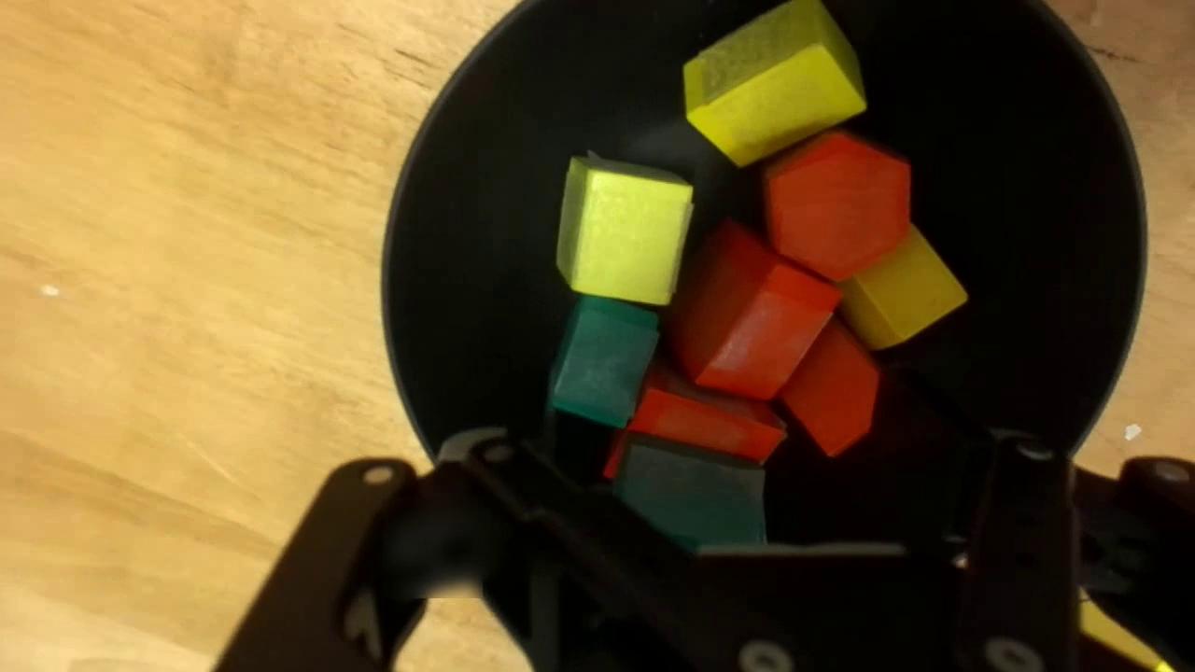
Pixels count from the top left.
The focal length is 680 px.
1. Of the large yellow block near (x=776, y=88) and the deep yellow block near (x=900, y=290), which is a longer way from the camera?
the deep yellow block
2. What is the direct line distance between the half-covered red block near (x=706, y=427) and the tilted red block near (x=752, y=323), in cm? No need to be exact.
about 3 centimeters
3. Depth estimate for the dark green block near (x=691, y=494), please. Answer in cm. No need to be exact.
about 18 centimeters
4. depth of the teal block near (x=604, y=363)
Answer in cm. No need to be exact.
about 19 centimeters
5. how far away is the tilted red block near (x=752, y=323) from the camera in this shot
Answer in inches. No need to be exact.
about 7 inches
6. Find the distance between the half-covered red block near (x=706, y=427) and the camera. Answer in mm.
about 190 millimeters
